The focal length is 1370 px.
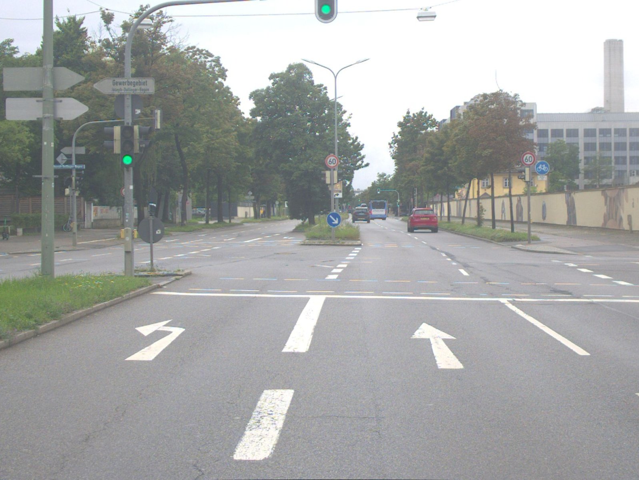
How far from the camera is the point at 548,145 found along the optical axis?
63.5 meters

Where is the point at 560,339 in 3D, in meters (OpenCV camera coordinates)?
(2.78, 1.14, 15.80)

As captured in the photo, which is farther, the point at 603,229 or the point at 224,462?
the point at 603,229

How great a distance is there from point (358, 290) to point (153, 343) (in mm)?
10396

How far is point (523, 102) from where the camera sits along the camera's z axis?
63309 millimetres

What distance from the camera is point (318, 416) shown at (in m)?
9.92

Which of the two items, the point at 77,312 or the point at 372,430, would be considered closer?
the point at 372,430

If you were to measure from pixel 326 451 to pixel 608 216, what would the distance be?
6824 centimetres

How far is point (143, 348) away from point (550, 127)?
49829 mm

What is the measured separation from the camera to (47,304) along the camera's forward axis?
17060 mm

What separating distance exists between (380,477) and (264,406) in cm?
267

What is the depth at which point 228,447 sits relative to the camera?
859 cm

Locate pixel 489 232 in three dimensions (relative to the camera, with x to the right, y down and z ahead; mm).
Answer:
(8963, -389, 72149)

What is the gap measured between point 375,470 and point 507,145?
55.2 meters

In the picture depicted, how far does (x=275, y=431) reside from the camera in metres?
9.28

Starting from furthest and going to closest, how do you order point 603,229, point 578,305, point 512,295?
point 603,229 > point 512,295 > point 578,305

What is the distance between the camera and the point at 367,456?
8.51 m

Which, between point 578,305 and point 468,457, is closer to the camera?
point 468,457

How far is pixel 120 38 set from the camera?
7915 cm

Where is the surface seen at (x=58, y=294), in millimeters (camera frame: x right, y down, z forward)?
(-3359, 690, 17601)

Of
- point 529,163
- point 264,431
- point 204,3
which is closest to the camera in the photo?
point 264,431

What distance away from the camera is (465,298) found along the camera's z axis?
23.1 m

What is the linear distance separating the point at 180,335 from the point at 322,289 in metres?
9.03
